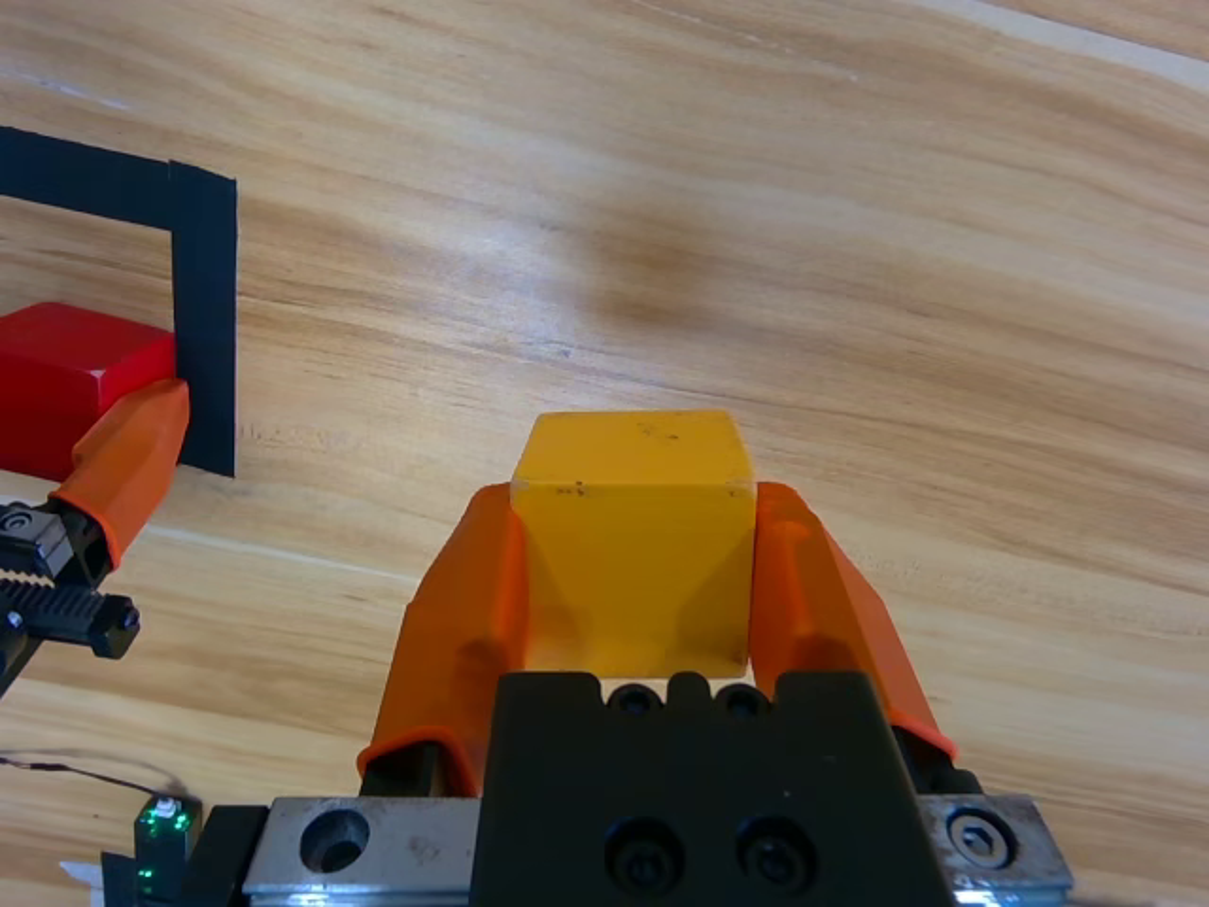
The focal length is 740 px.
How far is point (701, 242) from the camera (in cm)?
22.1
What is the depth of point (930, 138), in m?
0.206
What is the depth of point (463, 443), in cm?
25.4
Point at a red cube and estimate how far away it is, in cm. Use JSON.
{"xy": [72, 359], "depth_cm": 20.8}
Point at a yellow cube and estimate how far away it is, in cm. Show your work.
Pixel: (631, 501)
Endpoints: (527, 543), (752, 543)
Size in the image = 752 - 527 = 225 px
Actual size ≈ 3.9 cm
Depth = focal length * actual size / size in the image = 740 * 3.9 / 225 = 12.8 cm
